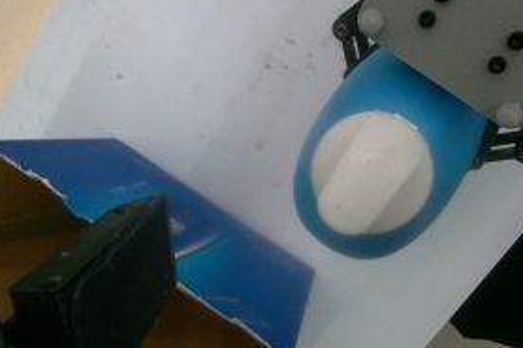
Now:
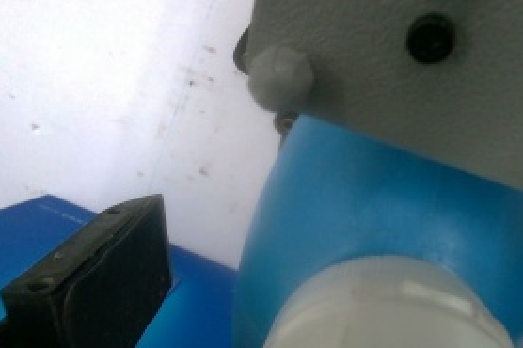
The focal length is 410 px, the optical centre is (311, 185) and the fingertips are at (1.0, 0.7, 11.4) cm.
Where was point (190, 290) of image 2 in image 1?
[234, 243]
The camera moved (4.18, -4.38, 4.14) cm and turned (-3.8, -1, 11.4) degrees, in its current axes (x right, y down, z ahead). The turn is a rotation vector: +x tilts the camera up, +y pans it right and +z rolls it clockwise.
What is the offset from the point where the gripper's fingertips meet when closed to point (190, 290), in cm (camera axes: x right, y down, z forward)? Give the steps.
In image 1: (234, 243)
Lens distortion: small
With the camera's turn undone = (234, 243) rotated by (3.8, 1, -11.4) degrees = (252, 229)
Shift in x = 252 - 190 = 62 px
Pixels from centre = 252 - 311 = -59 px
Depth = (focal length × move right - pixels from centre × move ahead) / shift = (410 × 4.18 - (-59) × 4.14) / 62 = (1713.8 - (-244.26)) / 62 = 1958.06 / 62 = 31.6 cm
Right of the camera = (x - centre x) × depth / focal length = (190 - 311) × 31.6 / 410 = -9.3 cm
Down from the camera = (y - centre y) × depth / focal length = (290 - 185) × 31.6 / 410 = 8.1 cm
Offset = (right, down, depth) - fingertips = (-9.3, 8.1, 31.6) - (1.0, 0.7, 11.4) = (-10.3, 7.4, 20.2) cm
If I closed now, would that point be between the fingertips? no
